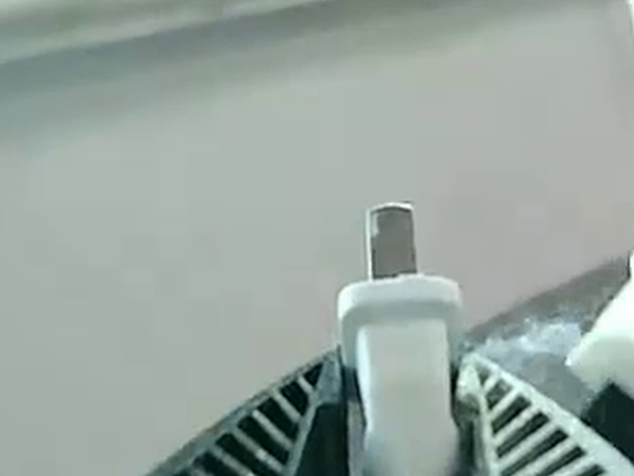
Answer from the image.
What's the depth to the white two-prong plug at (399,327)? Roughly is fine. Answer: Somewhere near 12 centimetres.
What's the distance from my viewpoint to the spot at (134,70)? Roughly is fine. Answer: That's 44 centimetres.
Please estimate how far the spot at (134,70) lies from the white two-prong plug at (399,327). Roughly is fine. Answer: approx 35 centimetres
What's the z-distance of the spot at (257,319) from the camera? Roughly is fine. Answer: The spot at (257,319) sits about 50 centimetres away.
